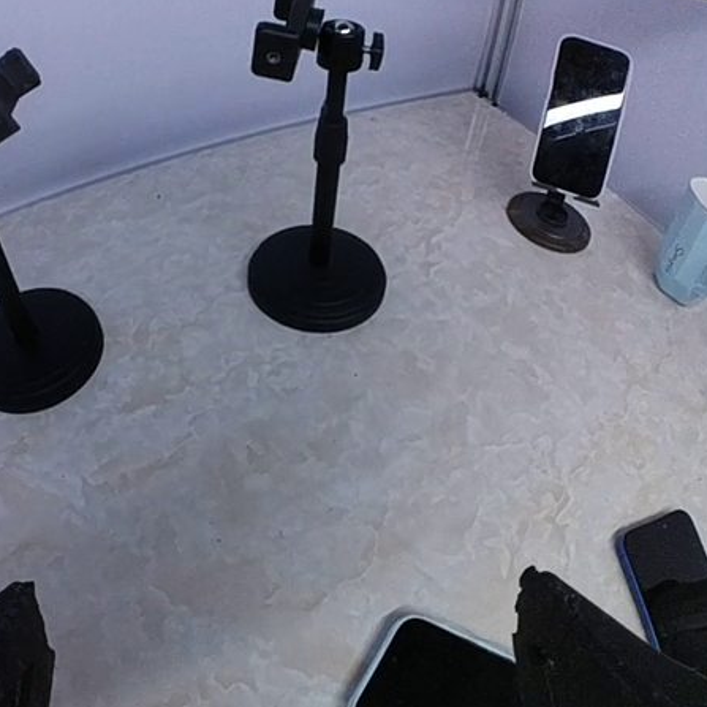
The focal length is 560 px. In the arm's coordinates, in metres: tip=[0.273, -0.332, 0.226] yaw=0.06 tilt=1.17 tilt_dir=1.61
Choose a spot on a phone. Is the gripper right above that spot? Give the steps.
Phone: at (663, 559)
Going straight down, the gripper lands at: (259, 698)
Gap right in the image ≈ 0.268 m
Gap up in the image ≈ 0.054 m
Image right, in the arm's axes = (cos(yaw), sin(yaw)) = (cos(0.06), sin(0.06)) = (0.998, 0.060)
Image up, in the arm's axes = (-sin(yaw), cos(yaw)) = (-0.060, 0.998)
Move = gap right * image right + gap up * image up = 0.268 * (0.998, 0.060) + 0.054 * (-0.060, 0.998) = (0.264, 0.070) m
Goal = tip + move = (0.273, -0.332) + (0.264, 0.070) = (0.537, -0.262) m
Length of the move = sqrt(0.264^2 + 0.070^2) = 0.273 m
Lined up (within 0.02 m)? 0.273 >= 0.02, so no
